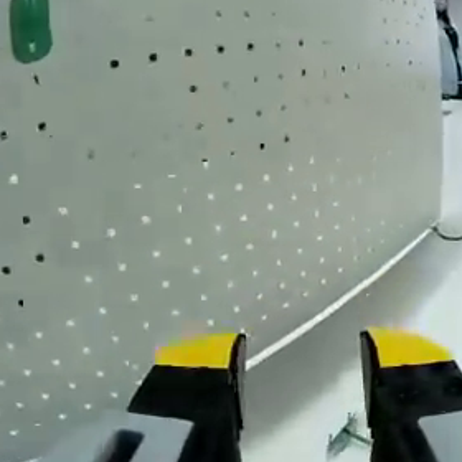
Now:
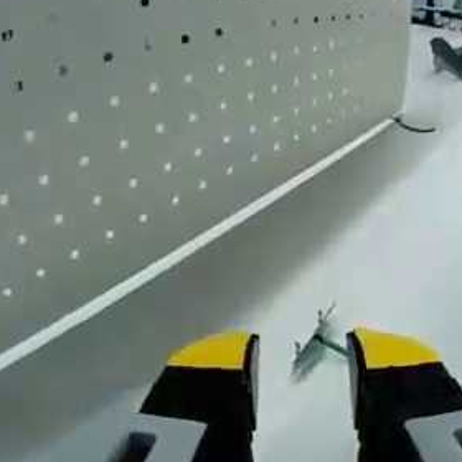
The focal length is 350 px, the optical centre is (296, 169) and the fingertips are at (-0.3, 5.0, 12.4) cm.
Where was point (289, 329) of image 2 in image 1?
[324, 424]
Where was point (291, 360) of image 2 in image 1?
[324, 447]
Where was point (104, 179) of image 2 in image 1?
[151, 310]
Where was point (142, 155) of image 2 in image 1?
[181, 292]
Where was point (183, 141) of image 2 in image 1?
[217, 277]
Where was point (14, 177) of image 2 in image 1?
[78, 307]
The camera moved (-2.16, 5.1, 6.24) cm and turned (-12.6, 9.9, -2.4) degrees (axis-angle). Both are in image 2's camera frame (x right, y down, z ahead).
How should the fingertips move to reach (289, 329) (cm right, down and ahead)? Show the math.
Same point in image 1: (324, 424)
Lens distortion: too large to triangulate
Depth ~ 19.4 cm
Right of the camera ~ -0.4 cm
Down from the camera ~ 9.6 cm
Offset = (right, down, depth) - fingertips = (-0.4, 9.6, 19.4) - (-0.3, 5.0, 12.4) = (-0.1, 4.6, 7.0) cm
Would the fingertips close on that exact spot? no
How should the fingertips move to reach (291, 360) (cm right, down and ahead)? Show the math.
Same point in image 1: (324, 447)
Lens distortion: too large to triangulate
Depth ~ 17.4 cm
Right of the camera ~ -0.3 cm
Down from the camera ~ 10.6 cm
Offset = (right, down, depth) - fingertips = (-0.3, 10.6, 17.4) - (-0.3, 5.0, 12.4) = (0.0, 5.6, 5.0) cm
Would the fingertips close on that exact spot? no
